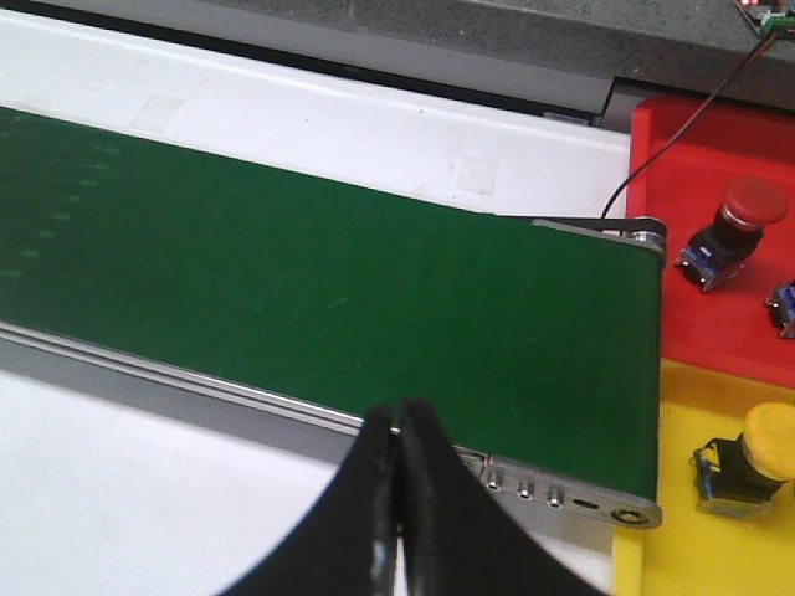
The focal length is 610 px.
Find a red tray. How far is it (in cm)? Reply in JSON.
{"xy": [718, 329], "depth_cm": 40.9}
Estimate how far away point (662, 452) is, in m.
0.356
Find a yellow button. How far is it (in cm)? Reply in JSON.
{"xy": [768, 433], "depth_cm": 28.3}
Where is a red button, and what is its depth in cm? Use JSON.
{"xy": [754, 201], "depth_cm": 37.6}
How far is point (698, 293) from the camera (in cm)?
42.7
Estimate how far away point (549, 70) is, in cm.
50.3
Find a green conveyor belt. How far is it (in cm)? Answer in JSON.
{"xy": [343, 297], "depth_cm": 33.1}
